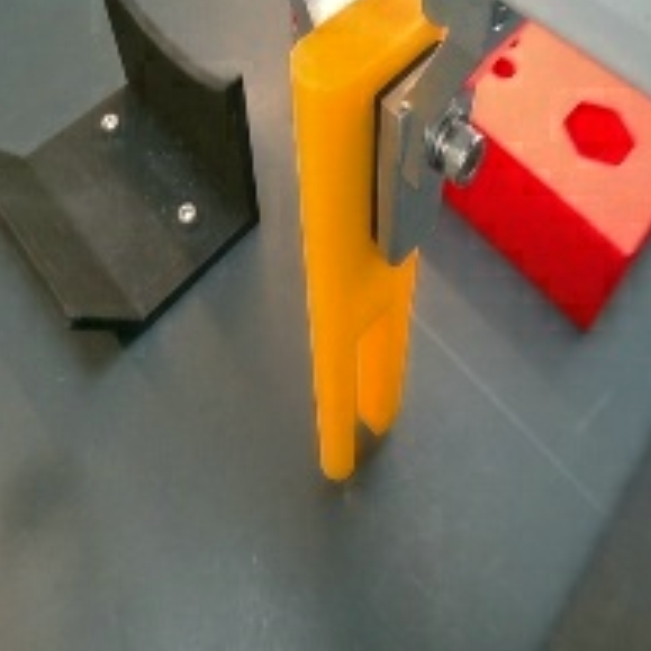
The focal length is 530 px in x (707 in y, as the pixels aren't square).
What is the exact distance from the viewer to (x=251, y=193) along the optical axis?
283 mm

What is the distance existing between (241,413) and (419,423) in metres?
0.085

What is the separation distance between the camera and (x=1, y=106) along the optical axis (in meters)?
0.337

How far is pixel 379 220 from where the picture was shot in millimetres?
138

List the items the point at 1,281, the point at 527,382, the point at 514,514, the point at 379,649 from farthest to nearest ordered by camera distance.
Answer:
1. the point at 1,281
2. the point at 527,382
3. the point at 514,514
4. the point at 379,649

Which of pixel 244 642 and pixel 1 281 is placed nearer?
pixel 244 642

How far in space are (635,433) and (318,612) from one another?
0.531 ft

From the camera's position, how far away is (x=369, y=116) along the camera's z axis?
0.402 ft

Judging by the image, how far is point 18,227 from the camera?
25.2 cm

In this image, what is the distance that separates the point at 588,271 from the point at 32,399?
10.63 inches

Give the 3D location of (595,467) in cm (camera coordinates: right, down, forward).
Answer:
(12.6, 4.9, 23.9)

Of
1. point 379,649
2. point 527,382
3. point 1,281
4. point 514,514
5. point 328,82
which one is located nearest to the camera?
point 328,82

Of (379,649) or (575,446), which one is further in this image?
(575,446)

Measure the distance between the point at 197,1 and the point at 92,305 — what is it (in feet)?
0.715

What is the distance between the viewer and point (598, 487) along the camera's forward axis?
23.6 centimetres

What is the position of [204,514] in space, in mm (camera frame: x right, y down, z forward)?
(-52, 61, 233)

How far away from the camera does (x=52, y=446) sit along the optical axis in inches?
9.69

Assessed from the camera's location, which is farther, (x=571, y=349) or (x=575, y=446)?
(x=571, y=349)

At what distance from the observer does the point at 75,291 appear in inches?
9.63

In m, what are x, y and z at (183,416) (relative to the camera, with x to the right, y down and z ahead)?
(-0.066, 0.032, 0.252)

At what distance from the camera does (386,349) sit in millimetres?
201

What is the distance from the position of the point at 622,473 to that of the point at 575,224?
90mm

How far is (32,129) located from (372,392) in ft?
0.831
